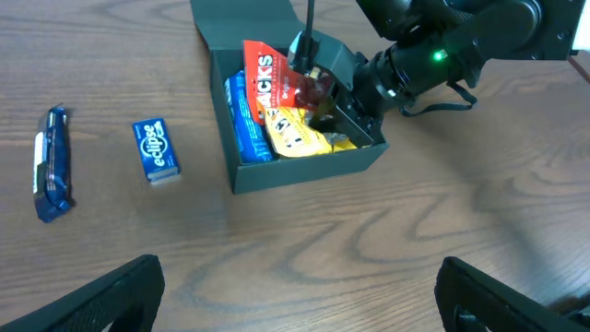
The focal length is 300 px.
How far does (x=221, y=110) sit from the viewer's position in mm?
396

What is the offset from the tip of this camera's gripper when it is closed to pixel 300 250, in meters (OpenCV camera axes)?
(0.005, 0.073, 0.284)

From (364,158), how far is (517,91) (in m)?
0.505

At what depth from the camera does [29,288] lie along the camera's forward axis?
0.295 m

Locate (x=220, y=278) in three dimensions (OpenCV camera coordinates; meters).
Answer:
(-0.087, 0.129, 0.342)

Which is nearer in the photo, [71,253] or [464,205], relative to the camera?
[71,253]

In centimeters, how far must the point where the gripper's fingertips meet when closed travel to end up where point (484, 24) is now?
25.6

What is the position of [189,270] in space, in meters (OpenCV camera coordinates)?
(-0.122, 0.118, 0.337)

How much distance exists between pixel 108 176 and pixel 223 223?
0.501ft

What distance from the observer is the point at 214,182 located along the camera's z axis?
0.395 metres

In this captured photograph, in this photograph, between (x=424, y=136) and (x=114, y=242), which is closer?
(x=114, y=242)

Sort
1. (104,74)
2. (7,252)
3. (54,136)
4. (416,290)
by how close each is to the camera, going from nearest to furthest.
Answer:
(7,252)
(54,136)
(416,290)
(104,74)

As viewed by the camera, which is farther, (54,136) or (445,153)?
(445,153)

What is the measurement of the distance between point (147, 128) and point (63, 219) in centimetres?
13.7

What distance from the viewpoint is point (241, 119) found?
15.64 inches

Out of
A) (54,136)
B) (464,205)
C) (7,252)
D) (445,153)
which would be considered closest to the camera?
(7,252)

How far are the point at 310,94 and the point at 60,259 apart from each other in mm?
349

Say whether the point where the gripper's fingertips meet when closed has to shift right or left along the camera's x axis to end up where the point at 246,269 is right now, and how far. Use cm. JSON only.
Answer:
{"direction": "left", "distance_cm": 5.9}

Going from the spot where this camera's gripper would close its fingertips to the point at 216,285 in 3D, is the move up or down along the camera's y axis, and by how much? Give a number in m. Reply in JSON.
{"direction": "down", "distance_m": 0.101}

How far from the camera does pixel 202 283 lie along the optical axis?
1.097ft

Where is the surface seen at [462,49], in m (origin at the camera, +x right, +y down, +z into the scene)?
(0.144, -0.102, 0.259)

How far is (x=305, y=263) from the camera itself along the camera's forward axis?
37.3 cm

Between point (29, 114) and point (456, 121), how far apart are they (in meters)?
0.677

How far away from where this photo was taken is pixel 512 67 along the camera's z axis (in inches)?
28.15

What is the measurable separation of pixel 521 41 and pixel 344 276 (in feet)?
0.984

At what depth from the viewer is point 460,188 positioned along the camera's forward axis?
0.492 m

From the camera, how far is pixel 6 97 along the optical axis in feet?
1.253
